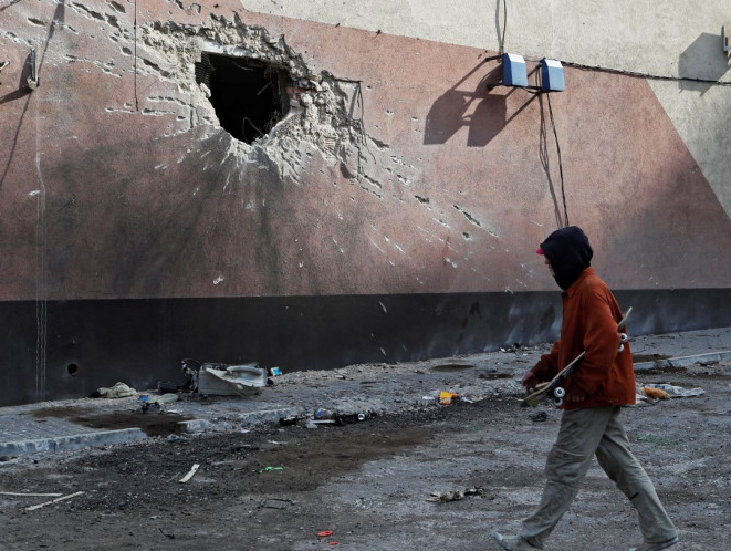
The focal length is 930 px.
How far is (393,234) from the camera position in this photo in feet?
40.6

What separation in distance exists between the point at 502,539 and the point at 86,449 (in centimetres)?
419

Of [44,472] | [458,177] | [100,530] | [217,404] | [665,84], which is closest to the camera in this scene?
[100,530]

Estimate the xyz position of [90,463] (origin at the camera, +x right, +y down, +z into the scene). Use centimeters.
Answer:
(-214, 145, 722)

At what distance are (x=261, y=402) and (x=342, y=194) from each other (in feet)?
10.9

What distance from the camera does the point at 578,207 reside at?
1445 centimetres

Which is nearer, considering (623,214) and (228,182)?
(228,182)

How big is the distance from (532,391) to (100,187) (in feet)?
20.3

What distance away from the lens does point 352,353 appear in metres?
12.0

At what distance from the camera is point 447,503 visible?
596cm

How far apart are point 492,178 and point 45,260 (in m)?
6.56

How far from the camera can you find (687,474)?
261 inches

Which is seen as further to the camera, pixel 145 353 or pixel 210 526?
pixel 145 353

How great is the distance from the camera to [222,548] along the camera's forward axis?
5.01 m

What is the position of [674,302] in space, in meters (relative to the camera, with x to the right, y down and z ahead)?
(5.17, 0.45, 15.68)

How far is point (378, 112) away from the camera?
12294mm

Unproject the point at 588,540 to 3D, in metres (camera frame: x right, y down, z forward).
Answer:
(1.23, 1.46, 5.13)

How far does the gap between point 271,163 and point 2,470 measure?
17.5ft

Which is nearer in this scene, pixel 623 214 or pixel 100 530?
pixel 100 530

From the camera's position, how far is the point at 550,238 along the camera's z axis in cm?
504

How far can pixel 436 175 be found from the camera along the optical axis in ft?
42.1

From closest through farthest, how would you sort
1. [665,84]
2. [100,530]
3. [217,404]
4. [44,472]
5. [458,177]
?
[100,530] < [44,472] < [217,404] < [458,177] < [665,84]

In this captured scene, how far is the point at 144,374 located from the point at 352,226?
10.9 feet
